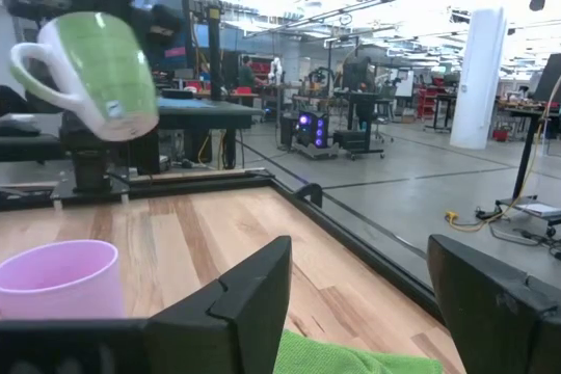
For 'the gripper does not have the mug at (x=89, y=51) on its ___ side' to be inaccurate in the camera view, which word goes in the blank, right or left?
Left

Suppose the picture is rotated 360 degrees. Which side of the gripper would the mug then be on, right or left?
Left

